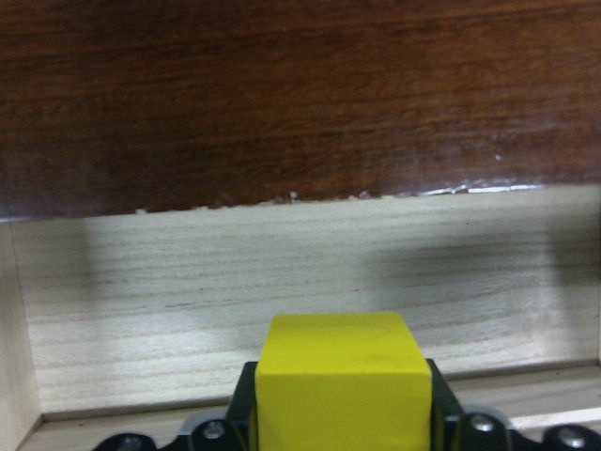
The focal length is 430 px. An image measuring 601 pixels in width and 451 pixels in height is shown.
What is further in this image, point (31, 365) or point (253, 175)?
point (31, 365)

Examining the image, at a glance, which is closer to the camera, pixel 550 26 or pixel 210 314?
pixel 550 26

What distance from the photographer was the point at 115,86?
12.6 cm

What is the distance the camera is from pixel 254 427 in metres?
0.13

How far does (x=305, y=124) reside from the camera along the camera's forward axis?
0.427 ft

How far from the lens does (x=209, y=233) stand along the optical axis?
0.722 feet

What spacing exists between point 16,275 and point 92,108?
0.13 meters

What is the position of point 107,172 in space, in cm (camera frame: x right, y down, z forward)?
(-5.8, -1.5, 12.8)

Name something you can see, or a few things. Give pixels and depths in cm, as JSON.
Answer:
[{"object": "block", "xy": [342, 390], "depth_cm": 12.5}]

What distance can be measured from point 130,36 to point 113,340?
0.16 m

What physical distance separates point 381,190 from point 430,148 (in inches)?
0.77

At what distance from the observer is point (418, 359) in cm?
13.2

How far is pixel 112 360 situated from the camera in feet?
0.73

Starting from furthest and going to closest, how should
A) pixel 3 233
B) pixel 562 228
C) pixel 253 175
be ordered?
pixel 562 228
pixel 3 233
pixel 253 175

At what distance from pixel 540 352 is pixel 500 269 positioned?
54mm

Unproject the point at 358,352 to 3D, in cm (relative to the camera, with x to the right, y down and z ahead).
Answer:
(1.7, 4.0, 13.6)

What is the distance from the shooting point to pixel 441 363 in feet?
0.78

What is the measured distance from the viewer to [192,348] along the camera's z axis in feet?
0.74
